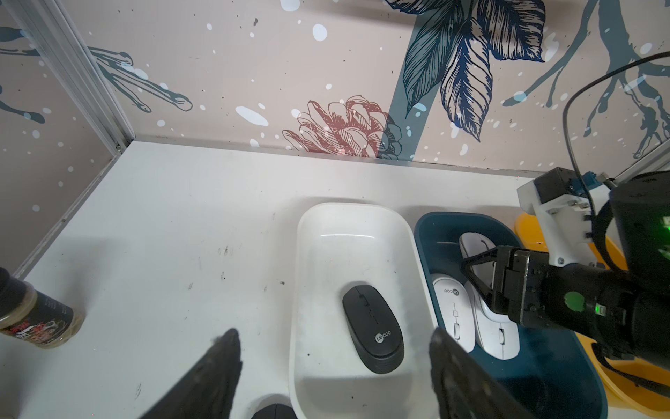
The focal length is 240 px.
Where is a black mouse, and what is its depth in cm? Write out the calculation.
Position in the image: (373, 325)
Edges: (351, 337), (396, 320)
Span in the image = sqrt((396 - 351)**2 + (337 - 320)**2) = 48 px
Actual span ~ 5.9 cm
Distance = focal length * actual span / span in the image = 240 * 5.9 / 48 = 29.5 cm
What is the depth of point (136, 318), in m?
0.29
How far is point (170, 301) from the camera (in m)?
0.30
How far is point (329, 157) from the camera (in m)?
0.54
